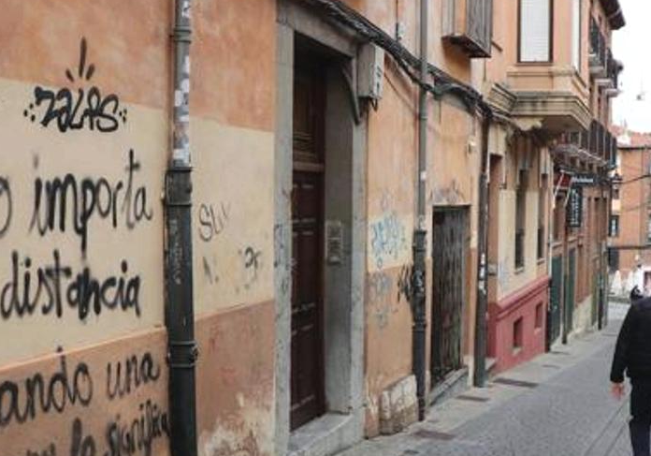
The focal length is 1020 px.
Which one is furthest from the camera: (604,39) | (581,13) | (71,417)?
(604,39)

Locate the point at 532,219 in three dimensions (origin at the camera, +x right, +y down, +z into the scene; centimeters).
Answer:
(418, -17, 2037)

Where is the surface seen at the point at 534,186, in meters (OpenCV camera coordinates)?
(4.19, -0.83, 20.27)

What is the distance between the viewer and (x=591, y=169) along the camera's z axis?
1253 inches

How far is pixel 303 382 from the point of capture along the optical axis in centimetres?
886

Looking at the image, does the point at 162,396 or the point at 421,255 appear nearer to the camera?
the point at 162,396

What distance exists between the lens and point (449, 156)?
12.8m

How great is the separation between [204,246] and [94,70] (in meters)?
1.48

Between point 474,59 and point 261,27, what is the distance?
24.3 feet

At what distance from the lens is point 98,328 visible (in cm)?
524

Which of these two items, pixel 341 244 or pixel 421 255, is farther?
pixel 421 255

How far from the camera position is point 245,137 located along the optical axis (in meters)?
6.86

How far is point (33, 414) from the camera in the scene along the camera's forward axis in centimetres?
469

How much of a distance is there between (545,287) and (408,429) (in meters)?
12.8

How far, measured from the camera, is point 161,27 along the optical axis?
577cm

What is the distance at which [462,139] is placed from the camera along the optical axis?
532 inches

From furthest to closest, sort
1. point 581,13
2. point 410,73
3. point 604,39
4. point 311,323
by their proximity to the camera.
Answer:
point 604,39, point 581,13, point 410,73, point 311,323

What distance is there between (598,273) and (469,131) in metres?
26.0

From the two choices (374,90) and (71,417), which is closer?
(71,417)

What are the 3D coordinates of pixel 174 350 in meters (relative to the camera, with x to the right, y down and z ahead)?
(-0.85, 0.69, 5.77)

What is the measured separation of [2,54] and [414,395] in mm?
7262

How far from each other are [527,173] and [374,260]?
10204 millimetres

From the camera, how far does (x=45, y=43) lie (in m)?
4.84
